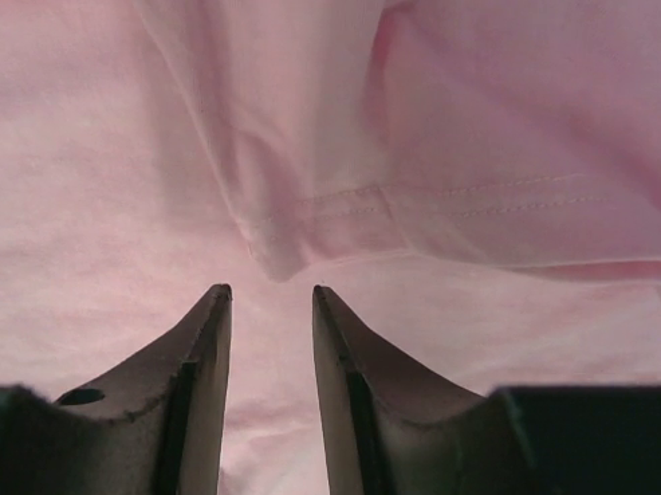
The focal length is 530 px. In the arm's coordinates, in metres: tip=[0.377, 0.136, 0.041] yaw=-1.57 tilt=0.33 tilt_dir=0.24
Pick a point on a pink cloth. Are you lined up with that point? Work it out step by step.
Pink cloth: pixel (119, 98)
Where the gripper would land: (275, 259)
Error right in the image ≈ -0.045 m
Error up in the image ≈ 0.048 m
Image right, in the arm's axes = (cos(yaw), sin(yaw)) = (cos(-1.57), sin(-1.57)) = (0.001, -1.000)
Image up, in the arm's axes = (-sin(yaw), cos(yaw)) = (1.000, 0.001)
Move = error right × image right + error up × image up = -0.045 × (0.001, -1.000) + 0.048 × (1.000, 0.001) = (0.048, 0.045) m
Goal = tip + move = (0.377, 0.136) + (0.048, 0.045) = (0.425, 0.181) m
Length of the move = √(0.048² + 0.045²) = 0.066 m
Lined up (within 0.02 m)? 0.066 ≥ 0.02, so no
